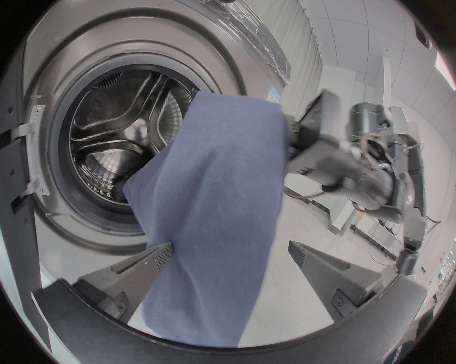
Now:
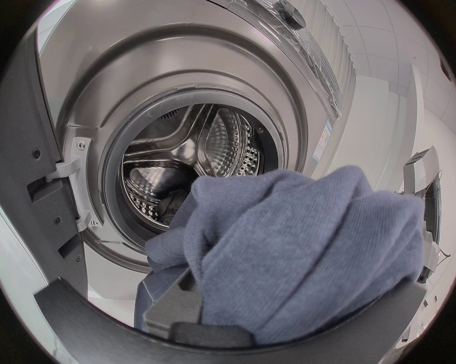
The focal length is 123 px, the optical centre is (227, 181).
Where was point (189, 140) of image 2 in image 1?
[142, 119]
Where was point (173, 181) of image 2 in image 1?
[128, 166]
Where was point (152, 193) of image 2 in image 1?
[109, 181]
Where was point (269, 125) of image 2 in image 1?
[200, 84]
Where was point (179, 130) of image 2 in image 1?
[131, 110]
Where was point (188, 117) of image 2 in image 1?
[139, 97]
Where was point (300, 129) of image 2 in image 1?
[238, 90]
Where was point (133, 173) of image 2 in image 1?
[90, 159]
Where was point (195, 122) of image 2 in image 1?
[146, 101]
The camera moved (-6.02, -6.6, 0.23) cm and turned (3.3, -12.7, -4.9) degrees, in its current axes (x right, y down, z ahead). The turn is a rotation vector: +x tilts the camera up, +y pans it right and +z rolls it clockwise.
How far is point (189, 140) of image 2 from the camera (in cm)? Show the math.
Same point in image 1: (142, 119)
Lens distortion: too large to triangulate
Depth ≈ 40.3 cm
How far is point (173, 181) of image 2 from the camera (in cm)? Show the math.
Same point in image 1: (128, 166)
Lens distortion: too large to triangulate
Depth ≈ 45.3 cm
